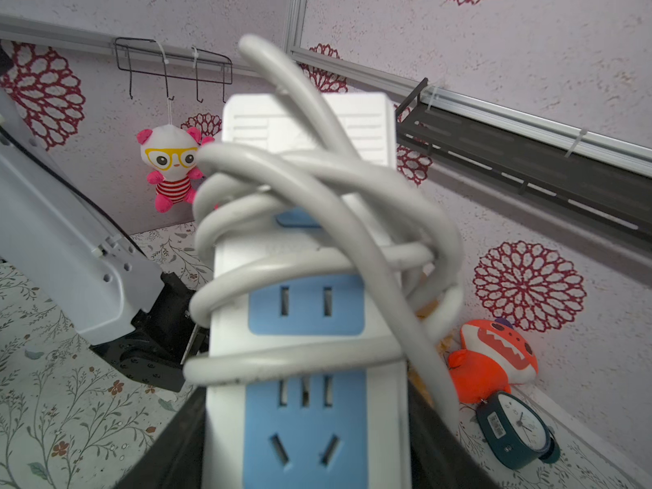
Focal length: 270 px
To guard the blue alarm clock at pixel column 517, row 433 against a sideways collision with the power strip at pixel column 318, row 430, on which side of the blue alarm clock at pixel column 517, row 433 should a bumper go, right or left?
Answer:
left
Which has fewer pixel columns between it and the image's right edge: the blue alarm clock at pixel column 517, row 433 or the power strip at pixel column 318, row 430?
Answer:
the blue alarm clock
